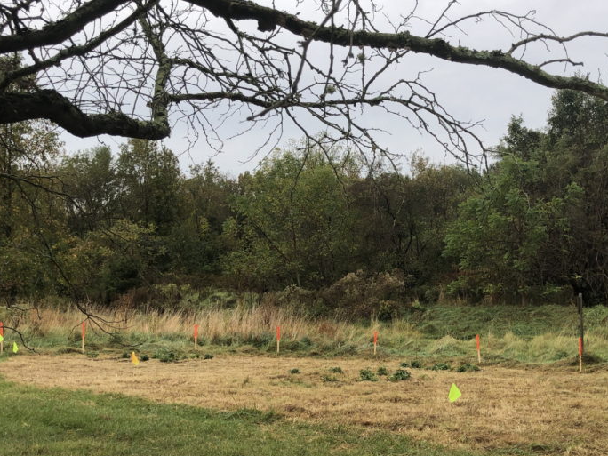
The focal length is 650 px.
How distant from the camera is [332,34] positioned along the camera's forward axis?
81.7 inches

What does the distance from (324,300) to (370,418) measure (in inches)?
586

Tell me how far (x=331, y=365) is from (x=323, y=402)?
4.65 m

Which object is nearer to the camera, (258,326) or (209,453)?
(209,453)

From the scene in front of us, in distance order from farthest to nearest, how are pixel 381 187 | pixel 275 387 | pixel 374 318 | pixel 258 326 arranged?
pixel 374 318
pixel 258 326
pixel 275 387
pixel 381 187

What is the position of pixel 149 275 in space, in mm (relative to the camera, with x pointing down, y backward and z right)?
(1992, -28100, -6432)

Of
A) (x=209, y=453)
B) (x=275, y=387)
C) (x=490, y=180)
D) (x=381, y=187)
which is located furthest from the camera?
(x=275, y=387)

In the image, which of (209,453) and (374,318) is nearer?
(209,453)

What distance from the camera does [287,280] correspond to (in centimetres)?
2678

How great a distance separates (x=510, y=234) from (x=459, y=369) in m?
11.6

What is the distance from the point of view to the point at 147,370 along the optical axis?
40.6 ft

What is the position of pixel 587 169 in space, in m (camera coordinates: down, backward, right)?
(-2.18, -23.45, 10.48)

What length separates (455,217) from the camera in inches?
1045

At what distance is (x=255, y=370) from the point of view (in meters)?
12.2

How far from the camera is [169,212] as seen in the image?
33.1 metres

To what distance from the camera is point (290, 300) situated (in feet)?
71.8

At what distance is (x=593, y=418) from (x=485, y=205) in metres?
5.20

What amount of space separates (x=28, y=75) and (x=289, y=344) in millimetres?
13408

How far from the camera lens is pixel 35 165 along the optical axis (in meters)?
5.00

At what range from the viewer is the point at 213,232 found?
33.6 metres

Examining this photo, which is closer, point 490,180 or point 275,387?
point 490,180

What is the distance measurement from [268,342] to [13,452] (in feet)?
35.9

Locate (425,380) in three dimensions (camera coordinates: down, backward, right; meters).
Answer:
(2.55, -10.76, 2.03)
